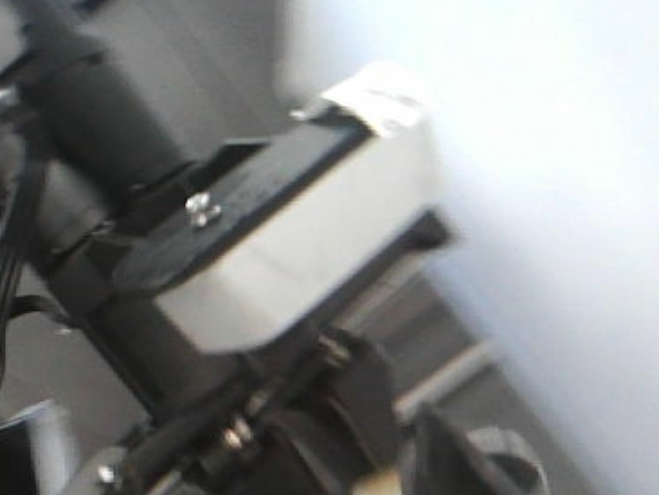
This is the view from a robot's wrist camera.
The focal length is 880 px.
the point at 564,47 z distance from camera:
43 centimeters.
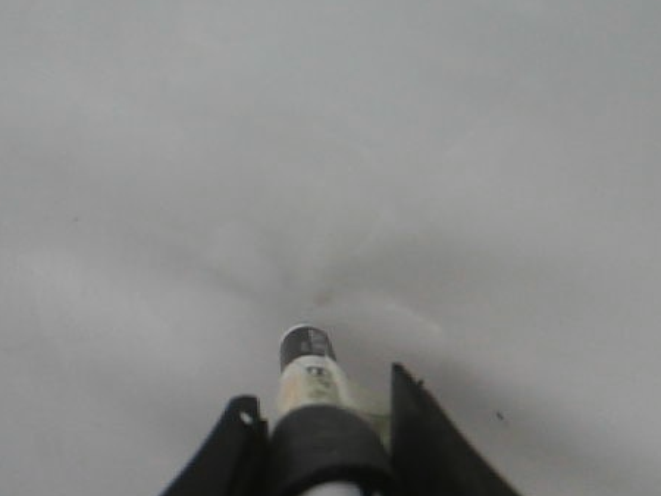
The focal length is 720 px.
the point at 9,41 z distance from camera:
24 centimeters.
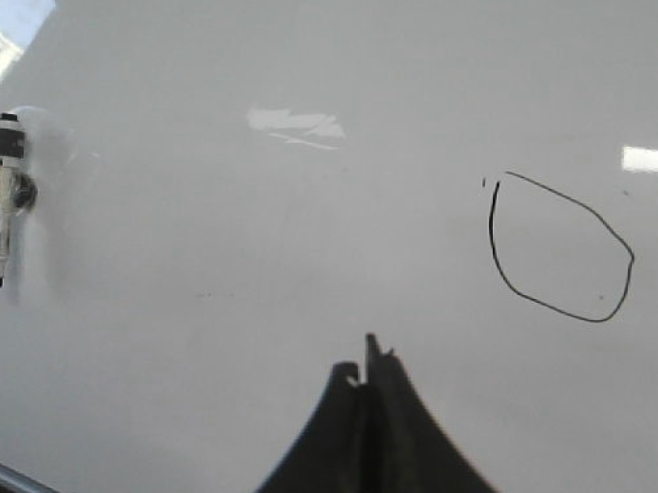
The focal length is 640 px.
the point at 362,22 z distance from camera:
40 centimeters.
